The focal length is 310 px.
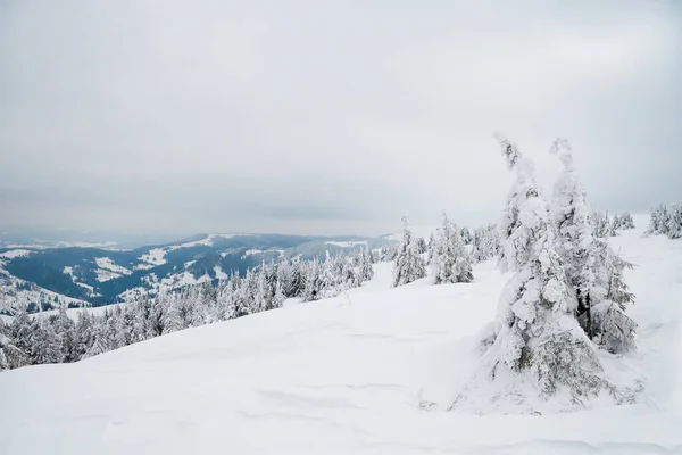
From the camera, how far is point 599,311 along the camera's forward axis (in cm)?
734

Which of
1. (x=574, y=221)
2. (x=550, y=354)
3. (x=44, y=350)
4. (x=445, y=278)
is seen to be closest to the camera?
(x=550, y=354)

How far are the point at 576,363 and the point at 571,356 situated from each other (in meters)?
0.17

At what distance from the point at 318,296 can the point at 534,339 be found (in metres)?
47.0

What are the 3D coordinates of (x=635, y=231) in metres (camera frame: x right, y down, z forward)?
(74.44, 1.00, 77.19)

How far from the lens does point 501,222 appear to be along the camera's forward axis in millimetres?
7316

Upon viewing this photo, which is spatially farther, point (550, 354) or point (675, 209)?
point (675, 209)

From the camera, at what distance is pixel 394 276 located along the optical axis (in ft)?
137

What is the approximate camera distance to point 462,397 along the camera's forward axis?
21.9 ft

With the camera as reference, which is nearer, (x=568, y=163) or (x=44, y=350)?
(x=568, y=163)

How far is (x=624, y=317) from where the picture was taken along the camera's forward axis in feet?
23.1

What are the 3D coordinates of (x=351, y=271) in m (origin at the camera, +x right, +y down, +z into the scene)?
(2.61, 10.57, 73.88)

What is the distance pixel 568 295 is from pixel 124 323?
76.0 metres

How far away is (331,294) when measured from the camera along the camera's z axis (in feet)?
163

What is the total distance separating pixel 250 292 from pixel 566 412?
6671cm

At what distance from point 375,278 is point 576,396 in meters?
71.8

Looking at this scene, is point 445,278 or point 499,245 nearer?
point 499,245

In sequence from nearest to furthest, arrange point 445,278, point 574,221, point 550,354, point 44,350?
point 550,354
point 574,221
point 445,278
point 44,350

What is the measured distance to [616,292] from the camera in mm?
7496

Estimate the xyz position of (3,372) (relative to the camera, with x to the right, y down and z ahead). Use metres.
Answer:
(-10.19, 4.38, 9.25)

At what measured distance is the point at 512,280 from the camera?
7234 millimetres

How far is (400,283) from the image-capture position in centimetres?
4094

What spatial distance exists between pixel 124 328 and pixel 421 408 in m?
71.5
